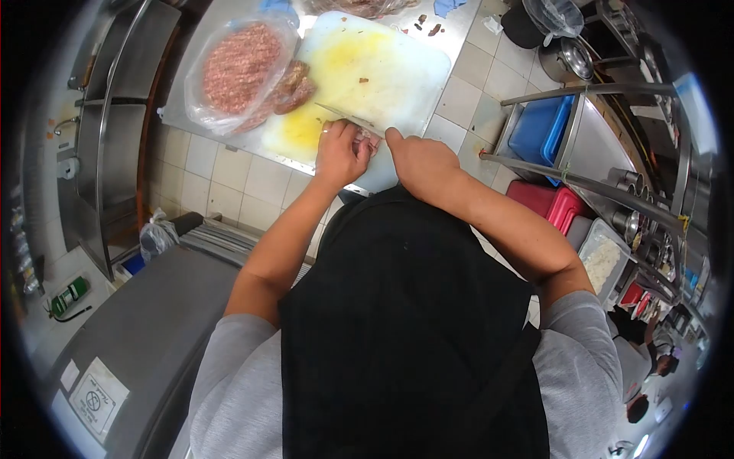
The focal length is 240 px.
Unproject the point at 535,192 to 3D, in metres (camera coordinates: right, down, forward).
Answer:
(1.142, -0.256, 1.289)

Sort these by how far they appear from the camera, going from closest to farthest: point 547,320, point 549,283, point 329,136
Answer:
point 547,320, point 549,283, point 329,136

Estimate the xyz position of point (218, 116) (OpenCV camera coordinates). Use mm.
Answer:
(-325, -251, 396)

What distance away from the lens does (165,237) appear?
1.00 m

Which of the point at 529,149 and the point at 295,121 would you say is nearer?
the point at 295,121

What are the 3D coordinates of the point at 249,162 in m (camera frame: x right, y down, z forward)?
(-0.781, -0.454, 1.386)

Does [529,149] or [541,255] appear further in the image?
[529,149]

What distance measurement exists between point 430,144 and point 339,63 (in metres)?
0.30

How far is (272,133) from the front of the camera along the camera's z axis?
48.2 centimetres

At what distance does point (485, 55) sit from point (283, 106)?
4.525 feet

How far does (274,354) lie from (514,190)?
5.549ft

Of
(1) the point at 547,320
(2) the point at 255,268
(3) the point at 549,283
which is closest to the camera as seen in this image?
(1) the point at 547,320

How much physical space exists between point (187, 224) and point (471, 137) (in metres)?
1.88

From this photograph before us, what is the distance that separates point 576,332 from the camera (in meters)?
0.17

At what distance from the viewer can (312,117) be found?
471 mm

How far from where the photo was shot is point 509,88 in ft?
3.63

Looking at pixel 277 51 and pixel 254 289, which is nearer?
pixel 254 289

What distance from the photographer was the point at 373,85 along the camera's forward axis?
451 millimetres

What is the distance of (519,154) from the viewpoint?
41.37 inches

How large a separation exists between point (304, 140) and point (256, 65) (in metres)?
0.22

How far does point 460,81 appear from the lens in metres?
1.12

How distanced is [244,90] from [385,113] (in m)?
0.32

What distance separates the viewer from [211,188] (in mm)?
1405
